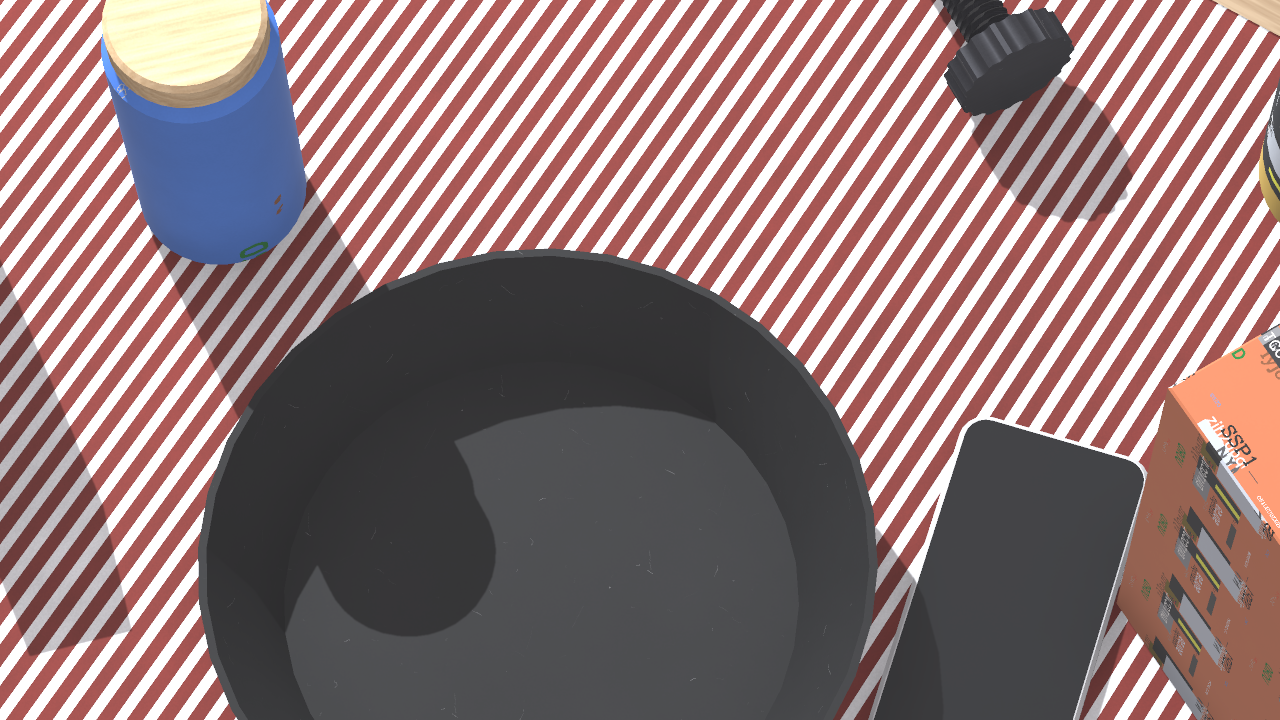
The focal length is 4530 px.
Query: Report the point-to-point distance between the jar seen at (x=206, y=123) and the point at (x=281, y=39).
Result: 16cm
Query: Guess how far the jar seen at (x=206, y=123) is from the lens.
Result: 158cm
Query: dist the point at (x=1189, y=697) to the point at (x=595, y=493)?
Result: 23cm
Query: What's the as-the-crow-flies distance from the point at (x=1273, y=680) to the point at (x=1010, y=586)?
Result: 15cm
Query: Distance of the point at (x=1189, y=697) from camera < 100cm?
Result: no
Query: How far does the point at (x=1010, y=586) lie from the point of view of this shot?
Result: 163cm
